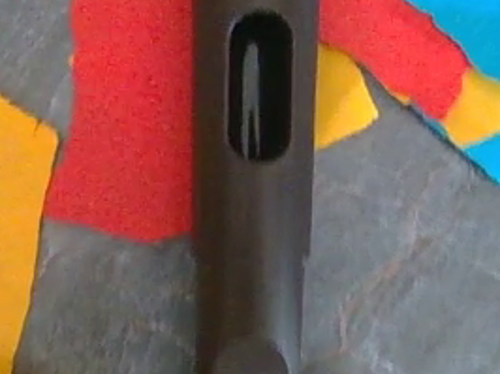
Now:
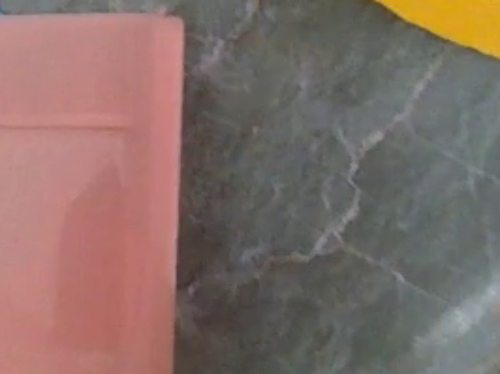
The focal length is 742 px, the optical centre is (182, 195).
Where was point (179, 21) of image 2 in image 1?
out of view
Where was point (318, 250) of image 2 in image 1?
out of view
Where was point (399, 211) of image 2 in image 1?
out of view
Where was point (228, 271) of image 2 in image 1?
out of view
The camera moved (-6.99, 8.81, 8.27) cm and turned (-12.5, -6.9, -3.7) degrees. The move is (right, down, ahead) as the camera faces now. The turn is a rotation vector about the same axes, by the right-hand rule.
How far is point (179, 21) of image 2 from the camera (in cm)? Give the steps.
Match in image 1: out of view, so can't triangulate
Depth by eye ≈ 10.4 cm
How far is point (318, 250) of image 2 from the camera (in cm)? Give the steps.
Match in image 1: out of view, so can't triangulate
Depth by eye ≈ 11.2 cm
